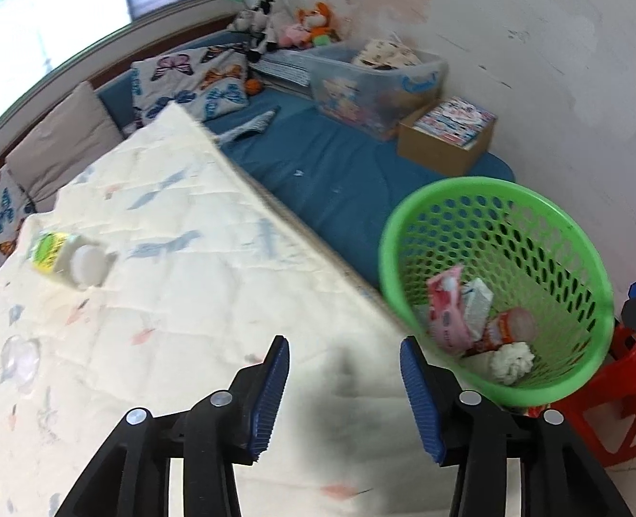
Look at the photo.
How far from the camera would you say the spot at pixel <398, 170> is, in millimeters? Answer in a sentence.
The estimated depth of the spot at pixel <398, 170> from the camera is 754 mm.
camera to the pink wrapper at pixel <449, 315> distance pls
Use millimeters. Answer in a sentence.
The pink wrapper at pixel <449, 315> lies at roughly 348 mm from the camera.
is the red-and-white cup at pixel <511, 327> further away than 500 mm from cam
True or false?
False.
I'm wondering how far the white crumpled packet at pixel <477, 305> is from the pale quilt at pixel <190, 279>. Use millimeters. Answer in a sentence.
Measured point to point, the pale quilt at pixel <190, 279> and the white crumpled packet at pixel <477, 305> are 379 mm apart.
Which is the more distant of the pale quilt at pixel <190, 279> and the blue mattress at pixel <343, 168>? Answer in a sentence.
Of the pale quilt at pixel <190, 279> and the blue mattress at pixel <343, 168>, the more distant from the viewpoint is the blue mattress.
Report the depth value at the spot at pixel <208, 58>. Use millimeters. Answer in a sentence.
From the viewpoint of this photo, the spot at pixel <208, 58> is 1130 mm away.
